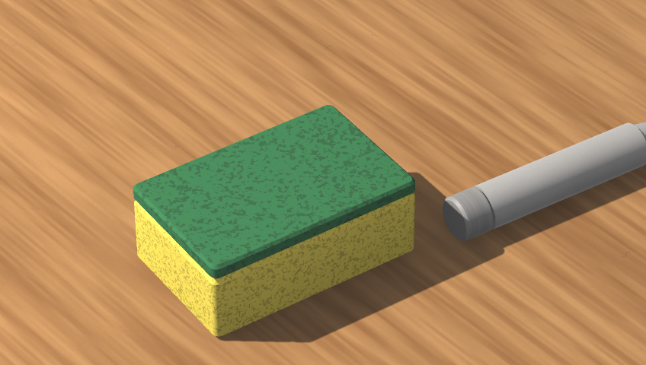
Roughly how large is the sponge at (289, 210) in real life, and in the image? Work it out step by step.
Physical size ≈ 9.5 cm
Endpoints: (153, 271), (396, 163)
Size in pixels = √((396 - 153)² + (271 - 163)²) = 266 px
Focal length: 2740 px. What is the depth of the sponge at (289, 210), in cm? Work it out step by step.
Depth = focal length × physical size / size in pixels = 2740 × 9.5 / 266 = 97.9 cm
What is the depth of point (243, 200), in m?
0.969
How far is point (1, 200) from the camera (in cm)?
102.4
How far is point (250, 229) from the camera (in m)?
0.957
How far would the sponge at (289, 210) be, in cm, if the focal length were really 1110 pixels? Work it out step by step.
Depth = focal length × physical size / size in pixels = 1110 × 9.5 / 266 = 39.6 cm
